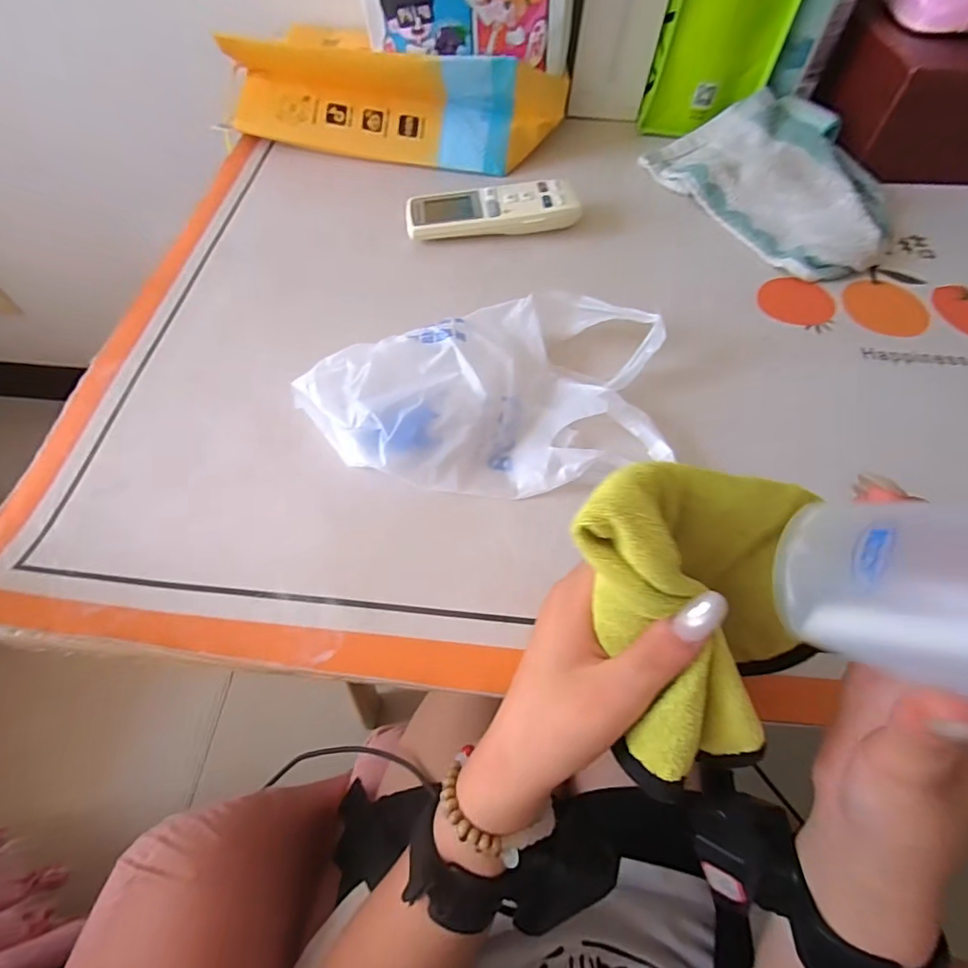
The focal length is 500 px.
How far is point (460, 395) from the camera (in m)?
0.32
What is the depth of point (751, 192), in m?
0.45
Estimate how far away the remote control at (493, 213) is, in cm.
44.2
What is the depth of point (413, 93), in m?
0.45
